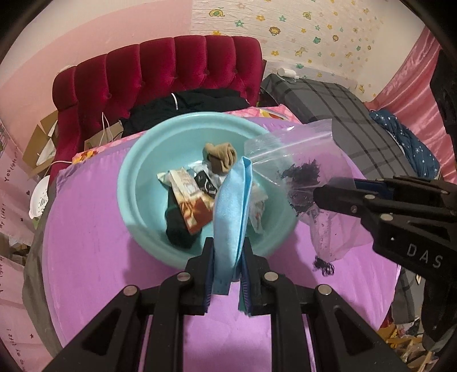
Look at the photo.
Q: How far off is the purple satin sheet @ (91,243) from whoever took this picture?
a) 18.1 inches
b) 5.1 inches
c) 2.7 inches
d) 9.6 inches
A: d) 9.6 inches
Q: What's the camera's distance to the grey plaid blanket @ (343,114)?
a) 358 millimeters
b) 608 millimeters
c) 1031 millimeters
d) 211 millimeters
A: c) 1031 millimeters
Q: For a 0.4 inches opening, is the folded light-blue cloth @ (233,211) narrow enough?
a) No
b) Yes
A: a) No
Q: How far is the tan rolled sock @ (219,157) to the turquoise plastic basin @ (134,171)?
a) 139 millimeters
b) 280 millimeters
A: a) 139 millimeters
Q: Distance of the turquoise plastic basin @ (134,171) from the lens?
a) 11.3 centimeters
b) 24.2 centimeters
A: b) 24.2 centimeters
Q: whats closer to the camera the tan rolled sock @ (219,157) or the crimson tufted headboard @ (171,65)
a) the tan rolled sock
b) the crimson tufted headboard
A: a) the tan rolled sock
